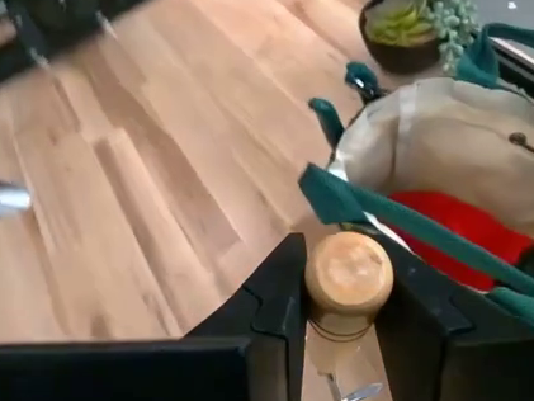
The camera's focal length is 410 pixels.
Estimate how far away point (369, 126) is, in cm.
27.1
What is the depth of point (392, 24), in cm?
40.4
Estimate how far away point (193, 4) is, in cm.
60.9
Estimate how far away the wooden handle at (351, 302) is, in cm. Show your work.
Real size ≈ 1.4 cm
Edges: (311, 304), (384, 301)
Size in pixels = √((384 - 311)² + (304 - 301)²) = 73 px
Depth = focal length · real size / size in pixels = 410 · 1.4 / 73 = 7.9 cm
